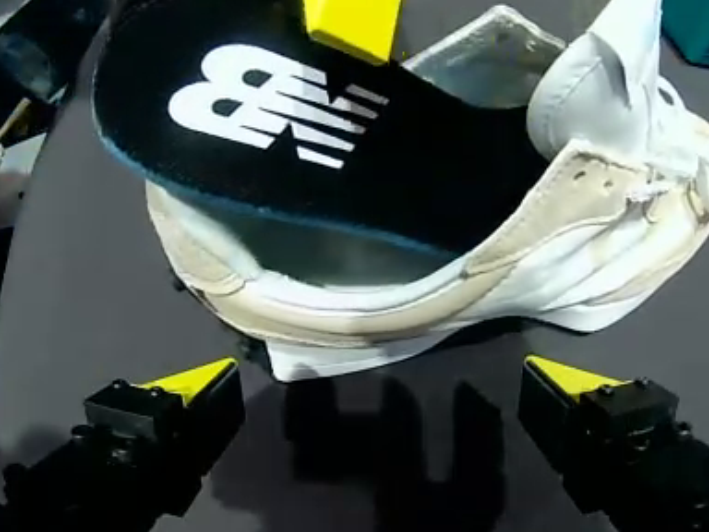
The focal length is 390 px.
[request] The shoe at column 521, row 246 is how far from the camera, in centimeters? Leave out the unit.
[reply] 10
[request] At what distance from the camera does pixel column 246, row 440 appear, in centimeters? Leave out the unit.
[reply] 18
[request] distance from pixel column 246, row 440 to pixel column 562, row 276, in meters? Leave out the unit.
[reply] 0.16
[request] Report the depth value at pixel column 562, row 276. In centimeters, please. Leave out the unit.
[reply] 12
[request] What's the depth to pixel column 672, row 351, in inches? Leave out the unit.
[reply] 6
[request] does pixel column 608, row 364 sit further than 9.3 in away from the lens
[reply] No
